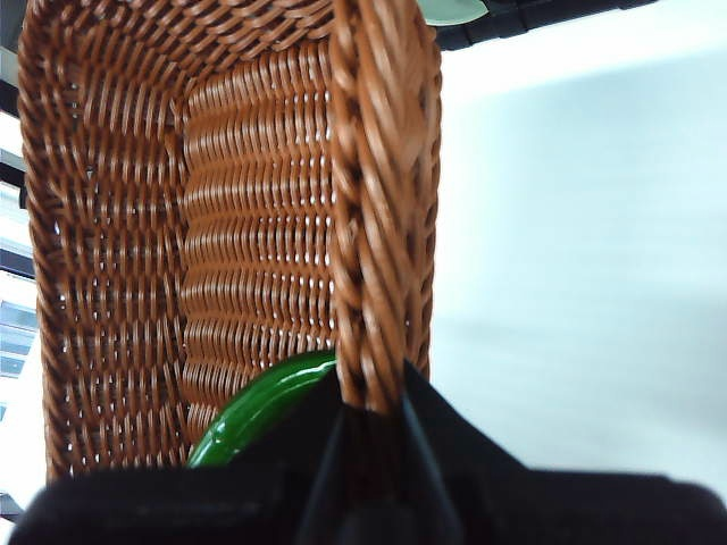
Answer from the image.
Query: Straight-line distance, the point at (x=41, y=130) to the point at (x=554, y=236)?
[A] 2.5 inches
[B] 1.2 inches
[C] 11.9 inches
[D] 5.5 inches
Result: [C] 11.9 inches
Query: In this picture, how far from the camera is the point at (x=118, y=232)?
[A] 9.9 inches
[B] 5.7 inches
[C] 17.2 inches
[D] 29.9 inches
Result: [A] 9.9 inches
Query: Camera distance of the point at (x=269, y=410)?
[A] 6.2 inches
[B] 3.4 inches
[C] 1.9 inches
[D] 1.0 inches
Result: [A] 6.2 inches
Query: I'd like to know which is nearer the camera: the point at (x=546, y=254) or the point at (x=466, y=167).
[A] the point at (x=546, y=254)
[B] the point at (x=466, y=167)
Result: [A] the point at (x=546, y=254)
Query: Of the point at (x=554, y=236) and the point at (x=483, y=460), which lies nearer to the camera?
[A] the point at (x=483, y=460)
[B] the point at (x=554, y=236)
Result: [A] the point at (x=483, y=460)
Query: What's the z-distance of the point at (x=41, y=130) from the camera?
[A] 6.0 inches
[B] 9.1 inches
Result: [B] 9.1 inches
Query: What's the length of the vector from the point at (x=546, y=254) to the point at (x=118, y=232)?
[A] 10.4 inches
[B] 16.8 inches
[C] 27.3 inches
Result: [A] 10.4 inches
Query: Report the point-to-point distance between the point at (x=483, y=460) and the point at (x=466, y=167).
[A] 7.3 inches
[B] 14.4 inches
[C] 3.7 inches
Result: [B] 14.4 inches
